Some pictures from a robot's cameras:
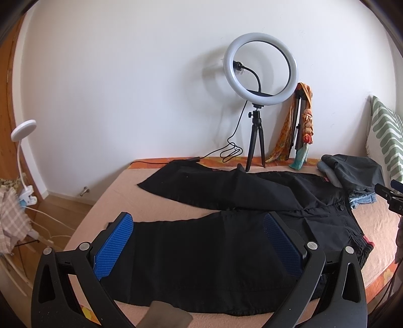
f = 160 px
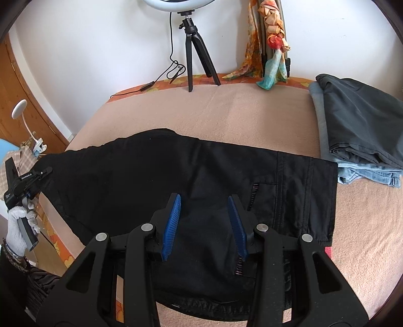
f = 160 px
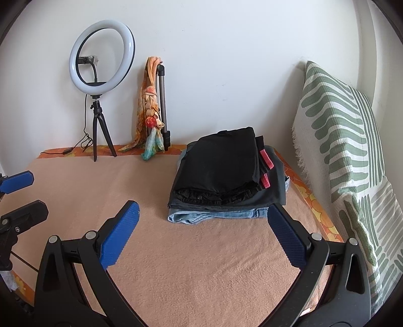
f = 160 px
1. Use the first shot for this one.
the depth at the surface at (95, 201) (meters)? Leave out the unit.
0.874
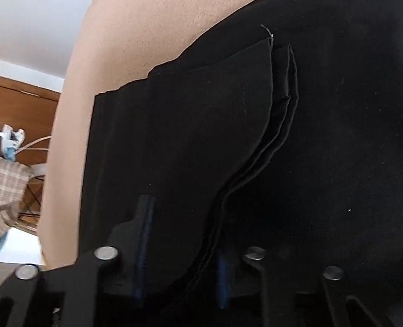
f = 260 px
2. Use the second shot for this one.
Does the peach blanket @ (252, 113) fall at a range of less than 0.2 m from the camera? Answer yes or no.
No
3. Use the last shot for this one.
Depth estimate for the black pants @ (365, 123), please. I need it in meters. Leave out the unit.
0.092
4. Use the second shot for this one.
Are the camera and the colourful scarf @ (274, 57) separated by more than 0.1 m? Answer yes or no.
Yes
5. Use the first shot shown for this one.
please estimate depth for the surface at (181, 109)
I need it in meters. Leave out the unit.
0.560
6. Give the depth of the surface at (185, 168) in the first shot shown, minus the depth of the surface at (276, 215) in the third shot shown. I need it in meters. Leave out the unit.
0.458
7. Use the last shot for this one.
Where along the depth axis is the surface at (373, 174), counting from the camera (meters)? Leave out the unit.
0.089
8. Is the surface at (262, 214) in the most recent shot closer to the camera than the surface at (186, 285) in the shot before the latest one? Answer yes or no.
Yes
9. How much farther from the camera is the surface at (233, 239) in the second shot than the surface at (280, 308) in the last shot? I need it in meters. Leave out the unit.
0.102
